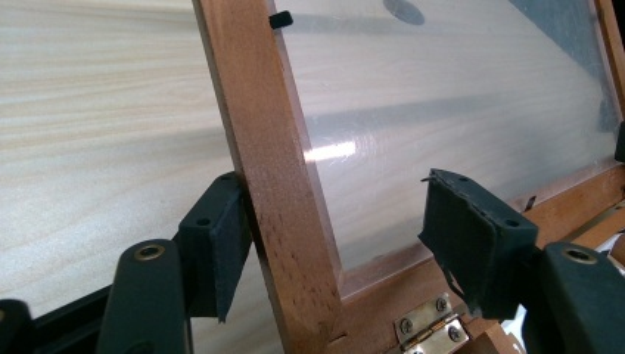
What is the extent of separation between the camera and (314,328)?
76 millimetres

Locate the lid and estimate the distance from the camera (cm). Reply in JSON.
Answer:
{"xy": [280, 183], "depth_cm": 8.5}

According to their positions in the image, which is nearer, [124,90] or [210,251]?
[210,251]

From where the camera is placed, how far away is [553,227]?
0.434 ft

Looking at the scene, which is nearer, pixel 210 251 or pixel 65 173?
pixel 210 251

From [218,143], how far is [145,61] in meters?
0.07

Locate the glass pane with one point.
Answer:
(442,89)

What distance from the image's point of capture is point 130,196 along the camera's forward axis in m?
0.14

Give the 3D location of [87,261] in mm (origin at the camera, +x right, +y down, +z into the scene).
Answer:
(-86, 32, 121)

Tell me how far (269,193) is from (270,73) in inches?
1.34

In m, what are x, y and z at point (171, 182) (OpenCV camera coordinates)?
(-0.066, 0.002, 0.150)

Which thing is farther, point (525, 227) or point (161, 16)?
point (161, 16)

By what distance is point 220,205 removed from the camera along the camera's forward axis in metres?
0.07

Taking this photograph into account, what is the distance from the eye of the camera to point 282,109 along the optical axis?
0.292 ft

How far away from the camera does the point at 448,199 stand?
0.09 metres

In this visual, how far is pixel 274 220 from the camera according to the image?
0.271ft

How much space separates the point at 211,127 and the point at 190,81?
0.117ft

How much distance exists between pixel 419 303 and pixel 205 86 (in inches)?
6.43

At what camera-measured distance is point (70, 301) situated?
11.3cm
